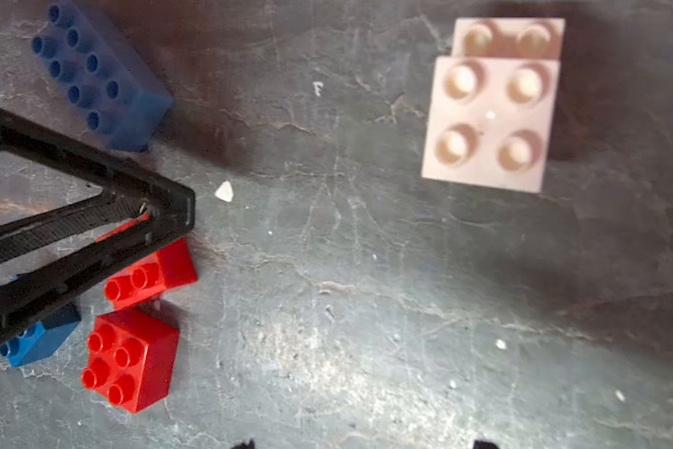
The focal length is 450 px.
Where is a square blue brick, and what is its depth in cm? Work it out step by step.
Location: (98, 69)
Endpoints: (47, 13), (150, 135)
Size in the image = sqrt((150 - 47)^2 + (135 - 13)^2) = 160 px
Real size: about 7.0 cm
Distance = focal length * real size / size in the image = 450 * 7.0 / 160 = 19.7 cm
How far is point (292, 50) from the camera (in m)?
0.18
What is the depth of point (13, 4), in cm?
24.4
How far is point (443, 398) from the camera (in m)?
0.17
